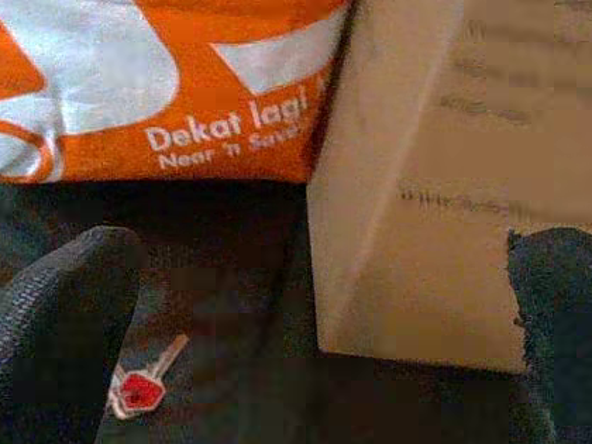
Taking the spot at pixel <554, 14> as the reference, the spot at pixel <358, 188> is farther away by 96mm.
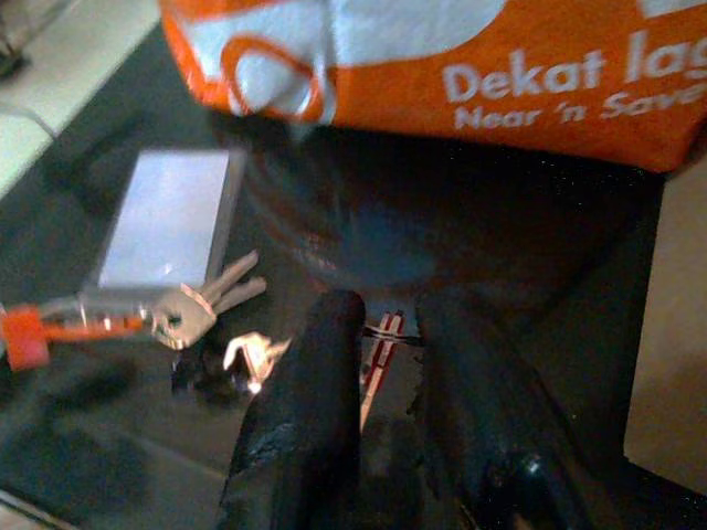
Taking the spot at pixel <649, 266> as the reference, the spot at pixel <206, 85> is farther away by 51mm.
